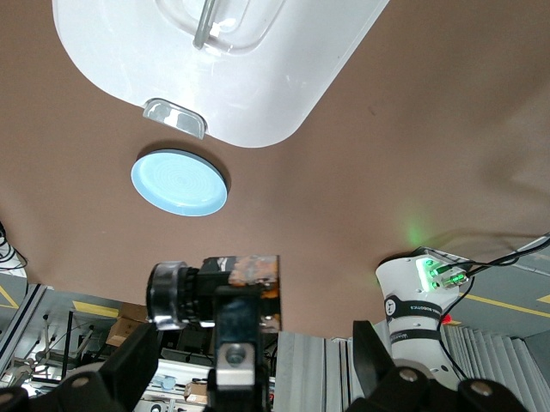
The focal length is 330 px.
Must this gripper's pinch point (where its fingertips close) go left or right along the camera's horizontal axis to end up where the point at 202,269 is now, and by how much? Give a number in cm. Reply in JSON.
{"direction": "left", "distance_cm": 4.3}

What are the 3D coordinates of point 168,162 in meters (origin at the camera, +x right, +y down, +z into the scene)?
(-0.202, -0.084, 0.620)

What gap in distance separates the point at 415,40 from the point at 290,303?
2.939 ft

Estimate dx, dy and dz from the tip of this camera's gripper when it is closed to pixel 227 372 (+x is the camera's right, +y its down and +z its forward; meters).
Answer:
(-0.018, 0.037, 0.029)

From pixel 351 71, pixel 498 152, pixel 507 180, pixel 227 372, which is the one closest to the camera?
pixel 227 372

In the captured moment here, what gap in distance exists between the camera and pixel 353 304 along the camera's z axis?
1.091m

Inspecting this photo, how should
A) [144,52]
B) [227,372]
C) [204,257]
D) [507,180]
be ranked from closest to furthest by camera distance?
[227,372] < [144,52] < [507,180] < [204,257]

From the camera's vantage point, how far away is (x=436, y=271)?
0.782 meters

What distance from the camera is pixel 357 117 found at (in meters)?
0.515

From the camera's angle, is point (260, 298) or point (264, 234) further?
point (264, 234)

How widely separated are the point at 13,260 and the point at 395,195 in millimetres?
1100

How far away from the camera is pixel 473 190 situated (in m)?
0.626

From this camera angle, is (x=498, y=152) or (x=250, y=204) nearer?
(x=498, y=152)

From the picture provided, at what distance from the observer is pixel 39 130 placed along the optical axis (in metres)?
0.581

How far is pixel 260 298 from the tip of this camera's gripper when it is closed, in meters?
0.044

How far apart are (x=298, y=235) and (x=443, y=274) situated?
356mm

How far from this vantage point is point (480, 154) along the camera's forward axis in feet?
1.822

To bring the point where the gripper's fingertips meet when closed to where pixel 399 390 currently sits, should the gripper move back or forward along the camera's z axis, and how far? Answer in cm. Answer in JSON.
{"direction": "back", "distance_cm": 6.7}

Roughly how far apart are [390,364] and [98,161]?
0.661m

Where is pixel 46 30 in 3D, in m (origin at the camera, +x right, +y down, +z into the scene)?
(-0.307, -0.236, 0.439)

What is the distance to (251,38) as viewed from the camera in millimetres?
282

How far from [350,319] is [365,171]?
775mm

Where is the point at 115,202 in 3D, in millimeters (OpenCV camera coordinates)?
(-360, -10, 739)

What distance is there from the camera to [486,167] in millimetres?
577

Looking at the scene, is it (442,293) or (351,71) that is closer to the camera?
(351,71)

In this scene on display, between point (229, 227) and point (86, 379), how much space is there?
2.240ft

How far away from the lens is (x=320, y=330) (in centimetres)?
131.7
